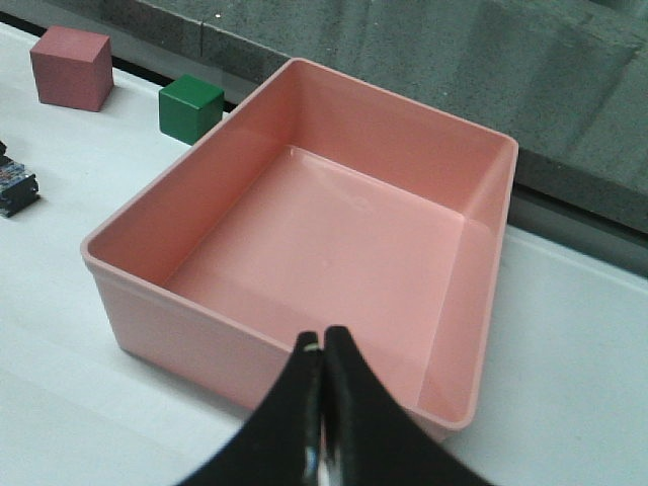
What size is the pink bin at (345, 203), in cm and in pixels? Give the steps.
Physical size ~ 25.6 cm
Opposite edges: (122, 208), (496, 269)
Size in pixels = sqrt((496 - 122)**2 + (269 - 208)**2) = 379 px
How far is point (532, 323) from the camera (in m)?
0.46
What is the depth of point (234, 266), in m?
0.43
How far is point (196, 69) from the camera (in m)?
0.57
